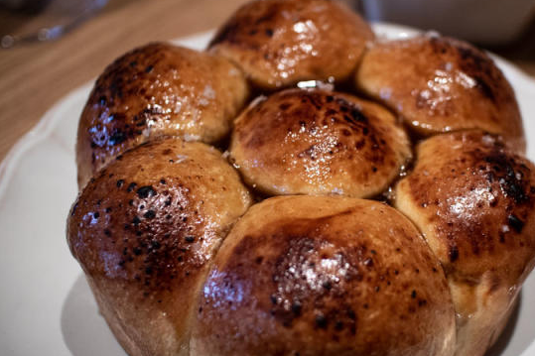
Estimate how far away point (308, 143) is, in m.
0.211
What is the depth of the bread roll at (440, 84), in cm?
23.4
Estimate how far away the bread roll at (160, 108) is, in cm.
22.1
